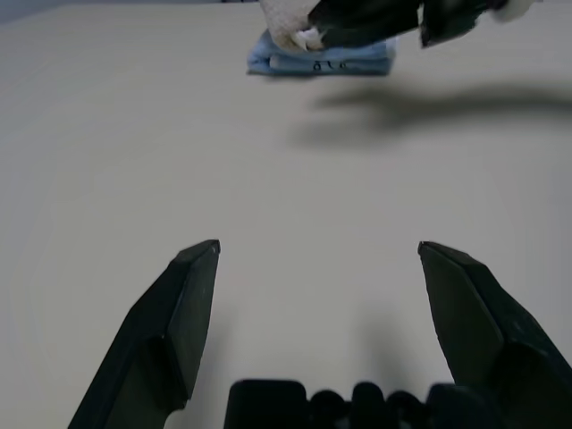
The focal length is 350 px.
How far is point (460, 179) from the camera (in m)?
0.267
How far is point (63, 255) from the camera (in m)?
0.243
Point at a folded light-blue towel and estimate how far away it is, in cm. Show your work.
Pixel: (321, 61)
Edge pixels: (251, 51), (394, 61)
Span in pixels = √((394 − 251)² + (61 − 51)²) = 143 px
Physical span ≈ 17.6 cm
Distance from the camera = focal length × physical span ÷ span in pixels = 350 × 17.6 ÷ 143 = 43.1 cm
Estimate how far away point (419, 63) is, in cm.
45.9
